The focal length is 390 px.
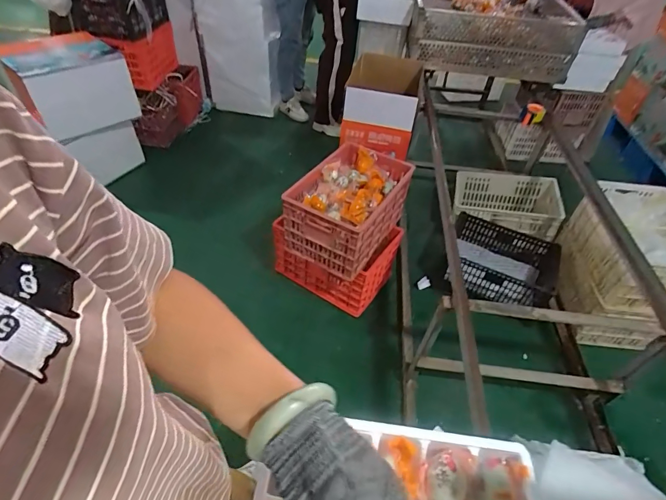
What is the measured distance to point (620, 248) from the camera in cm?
141.1

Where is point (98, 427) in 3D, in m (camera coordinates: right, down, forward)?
(-0.101, 0.076, 0.166)

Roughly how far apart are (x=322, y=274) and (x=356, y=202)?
1.242 ft

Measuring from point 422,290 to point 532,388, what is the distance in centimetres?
58.4

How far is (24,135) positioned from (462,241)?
6.234 ft

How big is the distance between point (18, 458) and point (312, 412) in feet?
0.554

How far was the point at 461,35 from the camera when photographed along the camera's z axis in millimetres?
1956

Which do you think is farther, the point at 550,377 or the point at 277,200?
the point at 277,200

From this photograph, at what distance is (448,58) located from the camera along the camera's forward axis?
208.2 cm

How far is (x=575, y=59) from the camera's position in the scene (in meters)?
2.040

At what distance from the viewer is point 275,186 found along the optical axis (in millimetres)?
2110

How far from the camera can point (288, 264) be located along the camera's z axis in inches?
67.15

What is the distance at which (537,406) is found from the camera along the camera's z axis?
1.458 meters

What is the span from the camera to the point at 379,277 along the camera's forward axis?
1.609 meters

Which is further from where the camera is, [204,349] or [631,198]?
[631,198]

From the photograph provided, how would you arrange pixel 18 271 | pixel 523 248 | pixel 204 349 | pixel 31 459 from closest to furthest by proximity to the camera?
pixel 31 459 → pixel 18 271 → pixel 204 349 → pixel 523 248

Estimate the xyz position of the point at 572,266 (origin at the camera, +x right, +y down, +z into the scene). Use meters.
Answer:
(1.088, 0.075, 1.748)

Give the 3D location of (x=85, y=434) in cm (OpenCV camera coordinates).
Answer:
(-10.4, 7.7, 16.1)

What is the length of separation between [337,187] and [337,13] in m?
1.404

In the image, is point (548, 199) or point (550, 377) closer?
point (550, 377)

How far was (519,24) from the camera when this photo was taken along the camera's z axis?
1.976 metres

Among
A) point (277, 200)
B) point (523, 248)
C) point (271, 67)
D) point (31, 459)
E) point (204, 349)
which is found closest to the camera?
point (31, 459)

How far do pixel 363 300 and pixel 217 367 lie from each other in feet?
4.213
